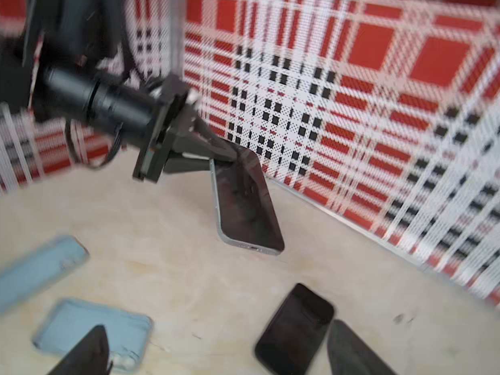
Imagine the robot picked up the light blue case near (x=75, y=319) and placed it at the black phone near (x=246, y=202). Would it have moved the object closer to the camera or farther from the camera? closer
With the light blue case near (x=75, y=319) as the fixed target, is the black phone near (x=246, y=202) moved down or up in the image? down
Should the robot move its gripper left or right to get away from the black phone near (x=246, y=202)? left
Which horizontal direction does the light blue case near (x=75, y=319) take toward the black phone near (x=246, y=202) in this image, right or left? right
